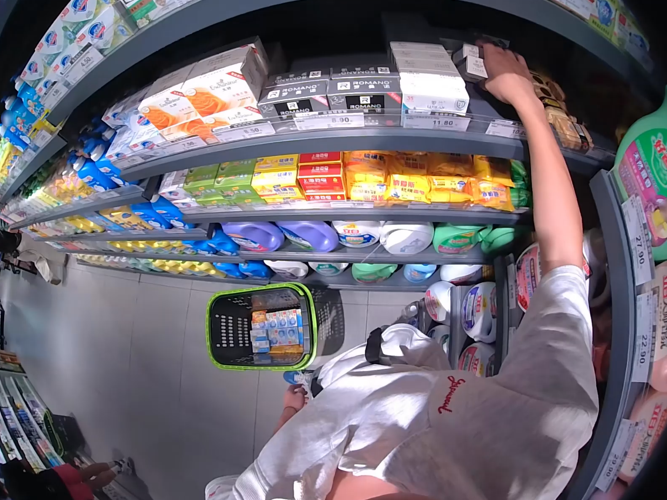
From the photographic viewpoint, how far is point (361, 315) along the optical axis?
55.60 inches

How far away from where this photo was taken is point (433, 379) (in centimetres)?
26.6

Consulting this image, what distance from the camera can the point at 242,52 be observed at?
0.268m

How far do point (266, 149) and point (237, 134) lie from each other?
15.3cm

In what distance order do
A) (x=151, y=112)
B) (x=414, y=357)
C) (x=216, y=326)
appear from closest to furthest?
(x=151, y=112) → (x=414, y=357) → (x=216, y=326)

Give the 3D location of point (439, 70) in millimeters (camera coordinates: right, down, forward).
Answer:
(166, -266, 296)

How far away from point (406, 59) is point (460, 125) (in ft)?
0.435

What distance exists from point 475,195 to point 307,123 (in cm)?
40.5

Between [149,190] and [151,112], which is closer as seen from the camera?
[151,112]

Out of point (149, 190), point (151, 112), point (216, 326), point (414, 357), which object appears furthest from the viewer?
point (216, 326)

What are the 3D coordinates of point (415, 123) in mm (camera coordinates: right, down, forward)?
(123, -182, 331)

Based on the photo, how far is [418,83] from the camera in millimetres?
287

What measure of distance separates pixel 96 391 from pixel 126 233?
5.555ft

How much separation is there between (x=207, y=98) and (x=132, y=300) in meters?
1.982

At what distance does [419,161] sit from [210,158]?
49.7 cm

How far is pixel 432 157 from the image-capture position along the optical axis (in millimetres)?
538

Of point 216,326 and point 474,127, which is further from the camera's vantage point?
point 216,326

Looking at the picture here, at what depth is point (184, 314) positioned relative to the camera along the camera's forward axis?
1.518m

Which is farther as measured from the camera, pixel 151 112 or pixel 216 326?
pixel 216 326

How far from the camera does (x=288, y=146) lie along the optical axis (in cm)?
49.5

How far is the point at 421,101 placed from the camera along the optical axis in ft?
0.971

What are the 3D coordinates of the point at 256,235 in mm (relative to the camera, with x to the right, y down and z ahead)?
(-277, -51, 906)

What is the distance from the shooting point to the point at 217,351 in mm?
1062
